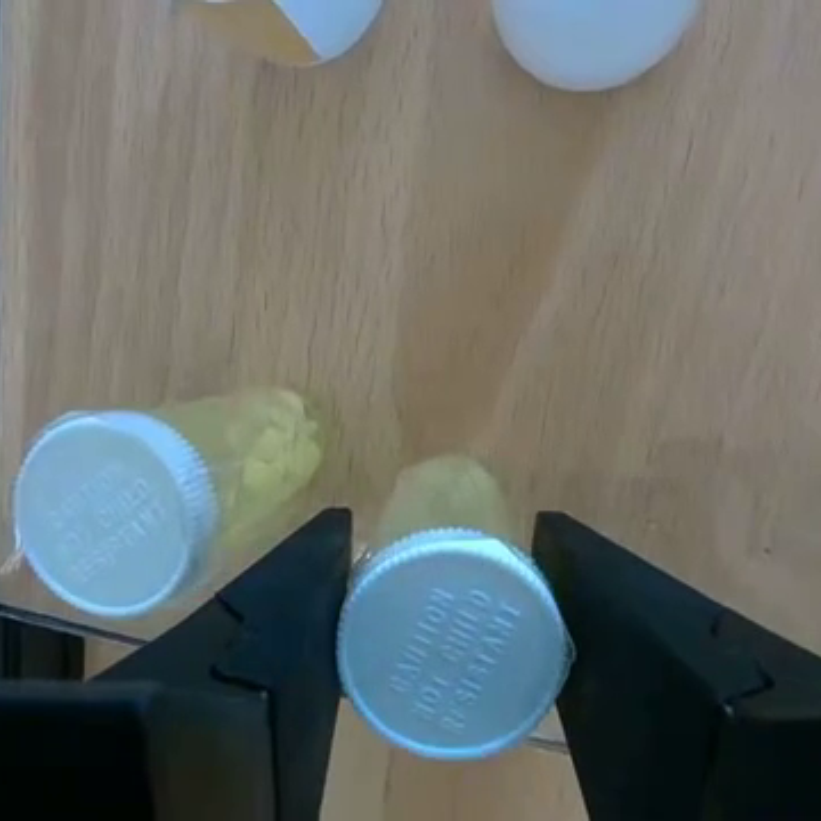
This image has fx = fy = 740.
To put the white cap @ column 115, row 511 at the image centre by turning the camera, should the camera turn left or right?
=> Left
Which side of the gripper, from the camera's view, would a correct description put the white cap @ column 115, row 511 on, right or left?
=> Left
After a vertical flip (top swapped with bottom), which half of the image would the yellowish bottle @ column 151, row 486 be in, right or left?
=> Left
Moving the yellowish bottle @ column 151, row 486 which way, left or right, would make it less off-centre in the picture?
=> Right
